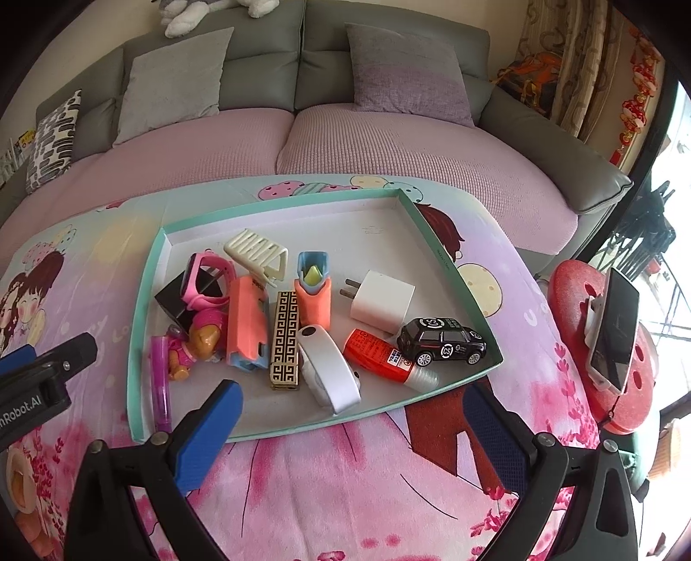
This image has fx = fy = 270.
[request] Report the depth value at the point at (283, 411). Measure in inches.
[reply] 7.0 in
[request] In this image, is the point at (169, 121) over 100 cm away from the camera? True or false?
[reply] false
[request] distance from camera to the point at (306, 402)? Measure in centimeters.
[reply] 18.3 cm
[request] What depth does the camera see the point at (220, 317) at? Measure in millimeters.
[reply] 177 mm
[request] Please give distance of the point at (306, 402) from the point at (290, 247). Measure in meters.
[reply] 0.159 m
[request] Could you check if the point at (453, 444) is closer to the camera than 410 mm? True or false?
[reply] true
